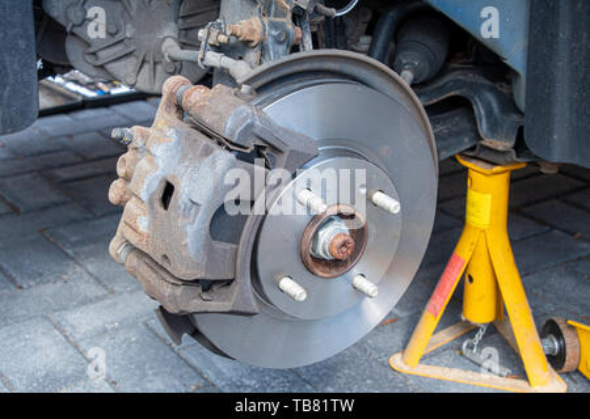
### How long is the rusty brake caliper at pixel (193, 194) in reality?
Approximately 7.3 inches

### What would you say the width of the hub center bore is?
Approximately 2.5 inches

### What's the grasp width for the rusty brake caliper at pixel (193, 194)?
Approximately 4.6 inches

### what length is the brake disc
Approximately 10.8 inches

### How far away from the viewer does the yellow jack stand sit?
Approximately 53.2 inches

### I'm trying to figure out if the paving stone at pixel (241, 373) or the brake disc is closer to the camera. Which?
The brake disc

